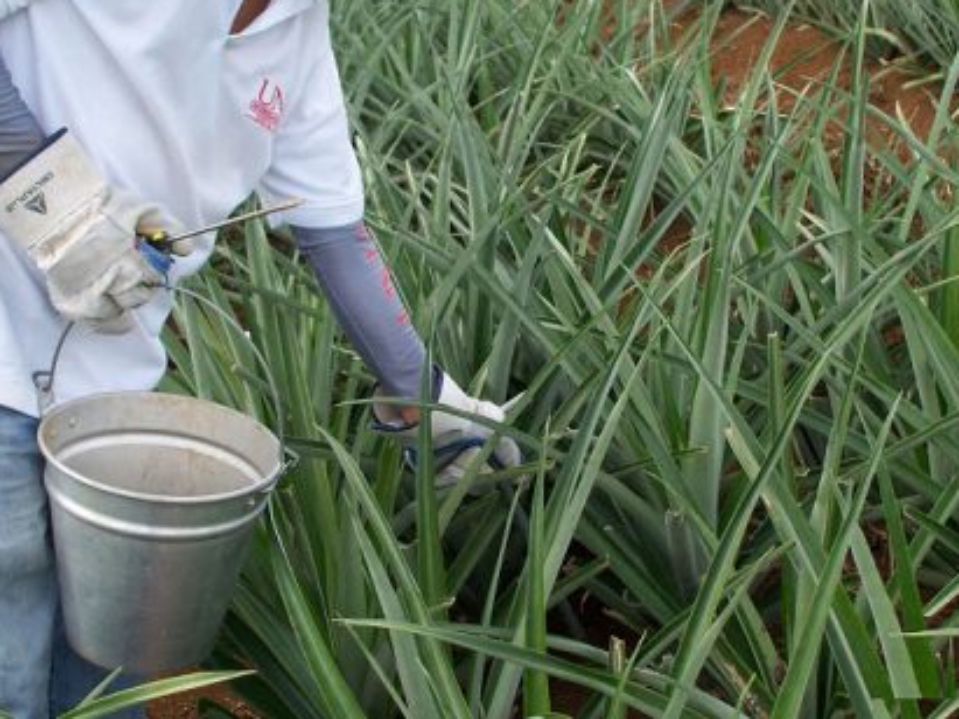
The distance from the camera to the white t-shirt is 2.6 meters.
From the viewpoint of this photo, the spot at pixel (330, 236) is 2.9 meters away.
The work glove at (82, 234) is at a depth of 2.5 meters.
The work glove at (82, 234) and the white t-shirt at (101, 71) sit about 0.2 meters from each other.
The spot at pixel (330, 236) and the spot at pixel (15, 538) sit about 0.5 meters from each other.
